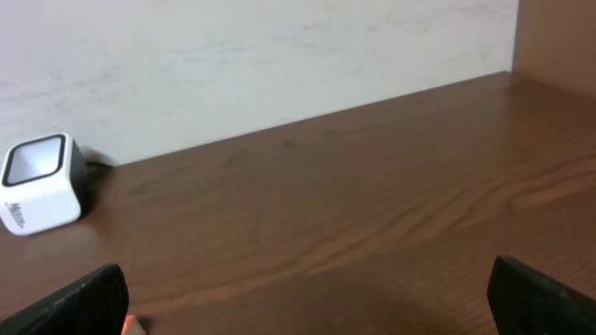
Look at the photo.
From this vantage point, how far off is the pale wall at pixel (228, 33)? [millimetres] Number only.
520
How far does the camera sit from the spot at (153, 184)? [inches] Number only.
19.9
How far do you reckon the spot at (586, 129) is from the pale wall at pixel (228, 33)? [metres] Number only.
0.493
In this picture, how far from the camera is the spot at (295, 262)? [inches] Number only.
13.1
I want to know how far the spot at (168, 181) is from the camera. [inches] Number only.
20.0
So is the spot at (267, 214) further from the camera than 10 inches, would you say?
yes
